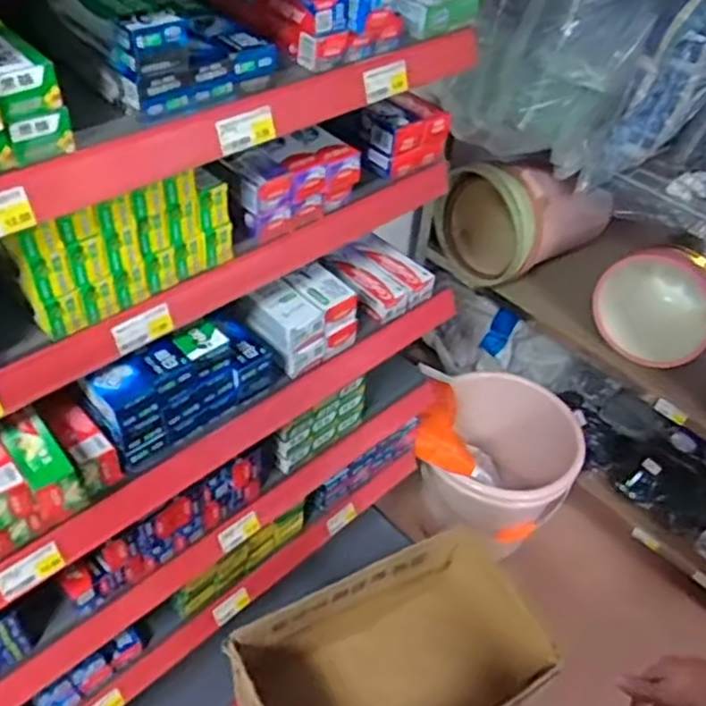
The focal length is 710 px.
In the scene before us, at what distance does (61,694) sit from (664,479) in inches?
50.96

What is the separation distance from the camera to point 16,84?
0.499m

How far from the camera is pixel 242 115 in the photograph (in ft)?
2.141

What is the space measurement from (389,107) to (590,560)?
4.220 feet

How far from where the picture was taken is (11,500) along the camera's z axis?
0.652 metres

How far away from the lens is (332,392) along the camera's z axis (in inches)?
38.11

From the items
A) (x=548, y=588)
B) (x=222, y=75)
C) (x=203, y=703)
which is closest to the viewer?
(x=222, y=75)

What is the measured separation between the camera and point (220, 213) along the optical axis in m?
0.715

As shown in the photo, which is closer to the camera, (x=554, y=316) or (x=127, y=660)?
(x=127, y=660)

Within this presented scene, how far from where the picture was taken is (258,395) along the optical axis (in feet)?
2.866

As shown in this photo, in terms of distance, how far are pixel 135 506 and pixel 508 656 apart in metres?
0.585

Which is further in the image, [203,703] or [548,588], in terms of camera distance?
[548,588]

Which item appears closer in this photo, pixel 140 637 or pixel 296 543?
pixel 140 637

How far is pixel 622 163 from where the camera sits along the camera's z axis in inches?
49.01

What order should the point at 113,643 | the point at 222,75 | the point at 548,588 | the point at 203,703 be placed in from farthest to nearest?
the point at 548,588 > the point at 203,703 > the point at 113,643 > the point at 222,75

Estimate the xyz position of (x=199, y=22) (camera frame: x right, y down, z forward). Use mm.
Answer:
(-142, -305, 660)

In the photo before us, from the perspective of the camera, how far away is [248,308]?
87.0 cm

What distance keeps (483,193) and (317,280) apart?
28.60 inches

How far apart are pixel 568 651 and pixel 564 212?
3.496 ft

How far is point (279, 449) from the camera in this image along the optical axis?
39.21 inches

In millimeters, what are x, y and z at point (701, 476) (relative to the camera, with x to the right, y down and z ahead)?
(781, 277, 1598)

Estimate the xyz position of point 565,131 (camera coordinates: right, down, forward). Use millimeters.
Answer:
(387, -403, 1300)

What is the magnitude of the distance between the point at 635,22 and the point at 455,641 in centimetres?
100.0
